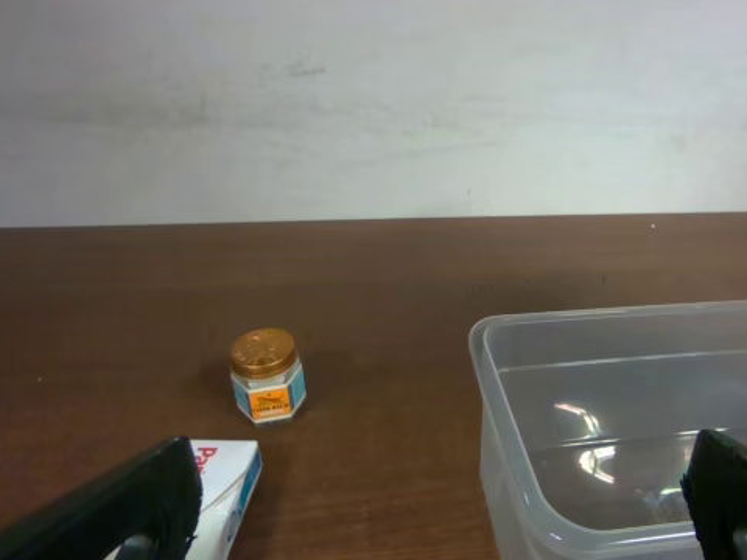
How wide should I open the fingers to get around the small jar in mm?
42mm
